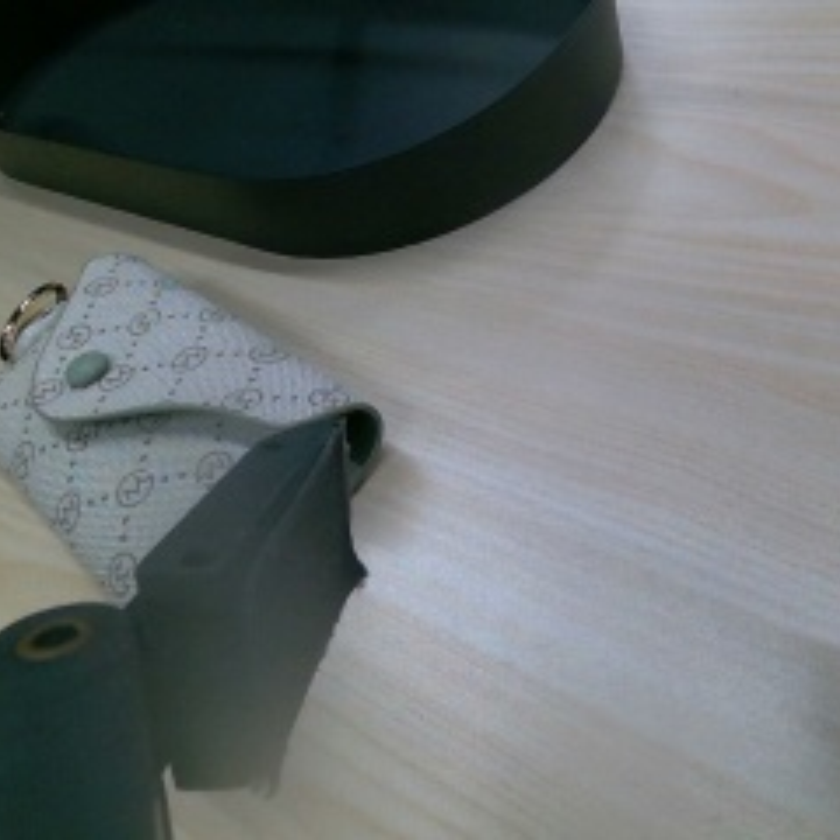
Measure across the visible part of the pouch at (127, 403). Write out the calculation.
True size ≈ 6.2 cm
Edge pixels: (24, 495), (229, 314)
Apparent size = √((229 - 24)² + (495 - 314)²) = 273 px
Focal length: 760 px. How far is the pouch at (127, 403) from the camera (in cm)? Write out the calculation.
Depth = focal length · true size / apparent size = 760 · 6.2 / 273 = 17.3 cm
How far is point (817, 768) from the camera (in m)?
0.122
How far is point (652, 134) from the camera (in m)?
0.220
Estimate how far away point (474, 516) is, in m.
0.163
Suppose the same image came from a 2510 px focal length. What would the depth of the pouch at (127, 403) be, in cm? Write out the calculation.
Depth = focal length · true size / apparent size = 2510 · 6.2 / 273 = 57.0 cm
